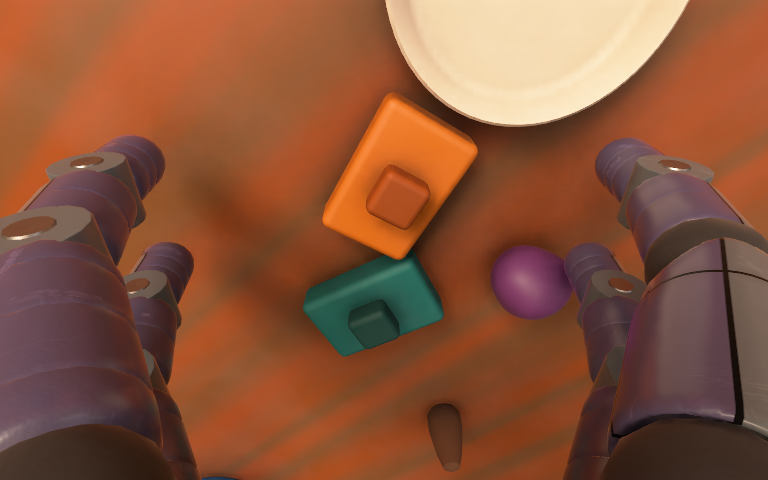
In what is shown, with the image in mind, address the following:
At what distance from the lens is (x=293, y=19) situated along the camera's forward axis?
0.142 meters

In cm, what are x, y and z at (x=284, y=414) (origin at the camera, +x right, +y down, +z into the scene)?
(-6.7, 11.8, 26.4)

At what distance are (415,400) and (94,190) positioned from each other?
22.1 cm

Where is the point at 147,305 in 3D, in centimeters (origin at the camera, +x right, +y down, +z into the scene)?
(-7.6, 2.1, 12.5)

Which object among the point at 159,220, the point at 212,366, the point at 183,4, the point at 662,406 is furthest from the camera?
the point at 212,366

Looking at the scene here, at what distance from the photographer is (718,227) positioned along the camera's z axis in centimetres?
8.1

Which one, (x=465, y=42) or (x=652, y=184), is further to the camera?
(x=465, y=42)

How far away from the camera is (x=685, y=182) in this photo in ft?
0.330

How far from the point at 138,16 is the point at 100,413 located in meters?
0.149

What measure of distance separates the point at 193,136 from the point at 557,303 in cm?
17.2

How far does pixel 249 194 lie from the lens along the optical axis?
7.02 inches

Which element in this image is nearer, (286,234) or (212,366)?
(286,234)

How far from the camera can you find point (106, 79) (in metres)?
0.152

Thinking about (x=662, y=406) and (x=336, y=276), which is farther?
(x=336, y=276)

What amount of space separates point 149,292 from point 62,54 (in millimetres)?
99

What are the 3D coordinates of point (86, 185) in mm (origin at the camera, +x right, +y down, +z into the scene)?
(-74, -14, 97)

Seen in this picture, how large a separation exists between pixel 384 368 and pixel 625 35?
0.203 m

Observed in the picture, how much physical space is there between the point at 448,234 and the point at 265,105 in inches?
3.97

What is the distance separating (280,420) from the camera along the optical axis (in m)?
0.267

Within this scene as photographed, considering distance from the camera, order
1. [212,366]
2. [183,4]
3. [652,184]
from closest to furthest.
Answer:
[652,184] < [183,4] < [212,366]

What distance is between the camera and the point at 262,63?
15.0 cm

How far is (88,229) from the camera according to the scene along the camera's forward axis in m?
0.079

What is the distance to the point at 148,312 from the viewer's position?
0.123 meters
